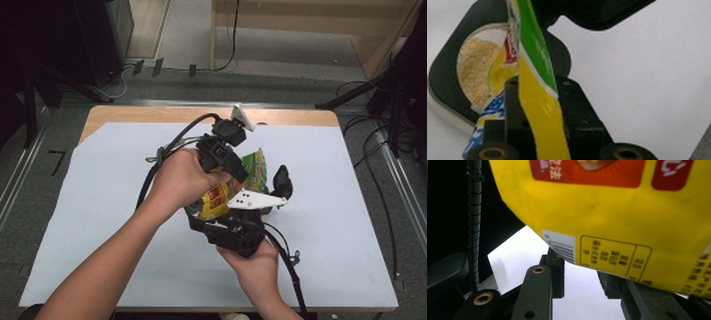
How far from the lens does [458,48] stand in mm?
188

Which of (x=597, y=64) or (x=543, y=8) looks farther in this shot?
(x=597, y=64)

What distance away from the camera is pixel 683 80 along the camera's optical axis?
0.37 m

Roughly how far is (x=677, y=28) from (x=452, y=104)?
266 millimetres

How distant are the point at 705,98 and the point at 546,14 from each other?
233mm

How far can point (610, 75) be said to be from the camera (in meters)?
0.33

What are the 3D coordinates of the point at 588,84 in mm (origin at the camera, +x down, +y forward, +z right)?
(5, 319, 16)

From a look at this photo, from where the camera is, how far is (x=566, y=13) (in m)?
0.21

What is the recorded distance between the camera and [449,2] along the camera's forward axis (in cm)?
26.9

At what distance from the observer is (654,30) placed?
36.0 centimetres

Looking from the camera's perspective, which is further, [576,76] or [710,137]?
[710,137]

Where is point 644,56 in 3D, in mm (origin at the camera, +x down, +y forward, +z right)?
(-22, 351, 71)

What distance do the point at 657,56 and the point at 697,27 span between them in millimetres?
63

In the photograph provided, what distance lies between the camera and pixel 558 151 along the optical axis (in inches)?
3.25

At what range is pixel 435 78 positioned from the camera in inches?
7.06

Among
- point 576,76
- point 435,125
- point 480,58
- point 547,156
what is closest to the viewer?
point 547,156

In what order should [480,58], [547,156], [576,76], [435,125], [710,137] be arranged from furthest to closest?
[710,137], [576,76], [435,125], [480,58], [547,156]

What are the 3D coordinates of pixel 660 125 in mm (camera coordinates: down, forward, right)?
(45, 350, 87)

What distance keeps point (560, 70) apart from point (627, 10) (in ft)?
0.18

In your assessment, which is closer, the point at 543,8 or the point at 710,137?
the point at 543,8

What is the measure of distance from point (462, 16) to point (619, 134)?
0.586 feet

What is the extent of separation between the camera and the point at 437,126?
0.25 m
